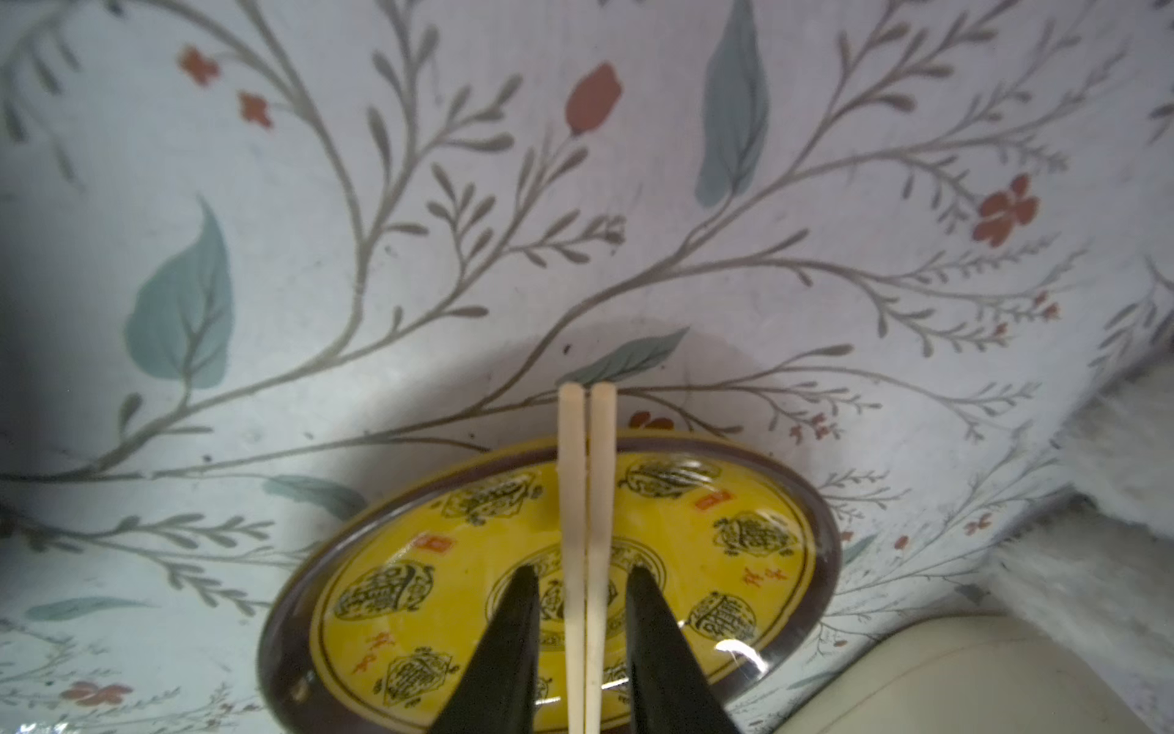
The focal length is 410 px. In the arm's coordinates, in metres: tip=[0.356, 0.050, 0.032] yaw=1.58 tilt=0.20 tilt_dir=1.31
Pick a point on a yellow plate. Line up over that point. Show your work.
Yellow plate: at (749, 507)
Going straight down, the gripper lands at: (584, 591)
Gap right in the picture ≈ 0.048 m
Gap up in the picture ≈ 0.004 m
Picture right, in the arm's axes = (cos(yaw), sin(yaw)) = (cos(1.58), sin(1.58)) = (-0.009, 1.000)
Picture up, in the arm's axes = (-sin(yaw), cos(yaw)) = (-1.000, -0.009)
Move = gap right × picture right + gap up × picture up = 0.048 × (-0.009, 1.000) + 0.004 × (-1.000, -0.009) = (-0.004, 0.048) m
New position = tip + move = (0.356, 0.050) + (-0.004, 0.048) = (0.352, 0.098) m
Length of the move = √((-0.004)² + 0.048²) = 0.048 m
Already lined up (within 0.02 m)? 0.048 ≥ 0.02, so no
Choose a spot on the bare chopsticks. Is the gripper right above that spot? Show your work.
Bare chopsticks: at (602, 496)
Going straight down, the gripper lands at: (584, 591)
Gap right in the picture ≈ 0.004 m
Gap up in the picture ≈ 0.026 m
Picture right, in the arm's axes = (cos(yaw), sin(yaw)) = (cos(1.58), sin(1.58)) = (-0.009, 1.000)
Picture up, in the arm's axes = (-sin(yaw), cos(yaw)) = (-1.000, -0.009)
Move = gap right × picture right + gap up × picture up = 0.004 × (-0.009, 1.000) + 0.026 × (-1.000, -0.009) = (-0.026, 0.004) m
New position = tip + move = (0.356, 0.050) + (-0.026, 0.004) = (0.330, 0.054) m
Length of the move = √((-0.026)² + 0.004²) = 0.026 m
Lined up (within 0.02 m)? 0.026 ≥ 0.02, so no
